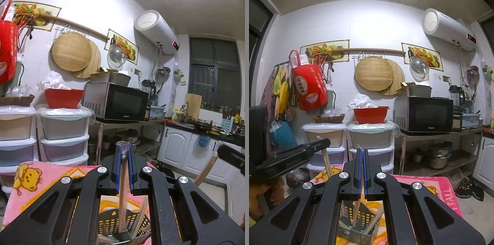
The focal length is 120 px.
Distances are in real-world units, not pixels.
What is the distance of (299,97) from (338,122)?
424 mm

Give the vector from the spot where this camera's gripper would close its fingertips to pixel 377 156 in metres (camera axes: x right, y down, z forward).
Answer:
(0.058, 0.213, 0.713)

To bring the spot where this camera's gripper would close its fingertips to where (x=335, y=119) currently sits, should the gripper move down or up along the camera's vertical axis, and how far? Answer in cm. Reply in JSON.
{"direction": "up", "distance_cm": 6.1}

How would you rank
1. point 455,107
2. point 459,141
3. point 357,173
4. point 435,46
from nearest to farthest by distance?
point 357,173
point 455,107
point 435,46
point 459,141

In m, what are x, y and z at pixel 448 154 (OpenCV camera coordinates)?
(0.705, 0.280, 0.861)

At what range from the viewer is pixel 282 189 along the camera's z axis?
12.0 cm

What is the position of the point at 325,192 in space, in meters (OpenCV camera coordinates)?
(-0.027, 0.043, 0.057)

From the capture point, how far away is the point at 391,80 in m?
1.081

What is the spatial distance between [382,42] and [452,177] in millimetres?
1656

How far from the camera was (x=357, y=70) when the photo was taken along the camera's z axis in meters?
1.046

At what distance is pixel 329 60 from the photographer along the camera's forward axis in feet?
3.340

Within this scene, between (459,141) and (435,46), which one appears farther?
(459,141)

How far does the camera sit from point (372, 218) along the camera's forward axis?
0.828ft

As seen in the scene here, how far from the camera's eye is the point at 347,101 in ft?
3.587

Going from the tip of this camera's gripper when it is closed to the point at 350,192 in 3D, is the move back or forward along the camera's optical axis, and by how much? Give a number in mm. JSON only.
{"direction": "back", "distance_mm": 64}

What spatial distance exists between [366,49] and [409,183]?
1.222 meters

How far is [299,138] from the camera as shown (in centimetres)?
105.3

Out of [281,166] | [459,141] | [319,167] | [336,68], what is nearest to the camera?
[281,166]

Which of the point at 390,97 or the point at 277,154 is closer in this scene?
the point at 277,154

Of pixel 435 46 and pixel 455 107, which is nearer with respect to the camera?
pixel 455 107

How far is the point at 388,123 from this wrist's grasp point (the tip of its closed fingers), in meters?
0.699

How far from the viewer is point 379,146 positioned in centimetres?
82.3

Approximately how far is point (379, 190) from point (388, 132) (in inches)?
29.87

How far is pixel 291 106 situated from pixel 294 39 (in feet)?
2.968

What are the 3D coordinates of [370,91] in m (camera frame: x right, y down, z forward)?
(-0.009, -0.303, 1.108)

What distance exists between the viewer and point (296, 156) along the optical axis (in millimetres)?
125

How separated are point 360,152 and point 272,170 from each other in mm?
111
